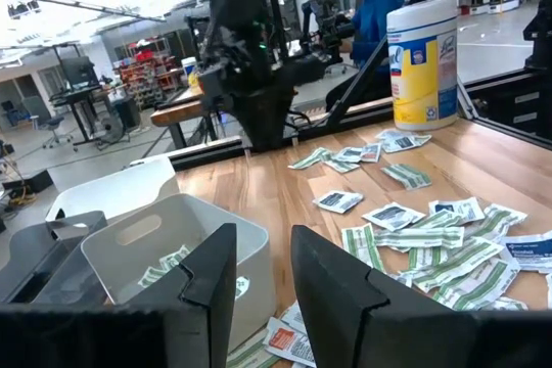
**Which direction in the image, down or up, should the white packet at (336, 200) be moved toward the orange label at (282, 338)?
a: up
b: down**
b

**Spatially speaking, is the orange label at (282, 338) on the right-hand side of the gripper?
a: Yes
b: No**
a

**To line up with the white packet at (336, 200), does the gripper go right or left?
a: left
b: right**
b

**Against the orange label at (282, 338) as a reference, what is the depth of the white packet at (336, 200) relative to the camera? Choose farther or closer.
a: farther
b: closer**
a

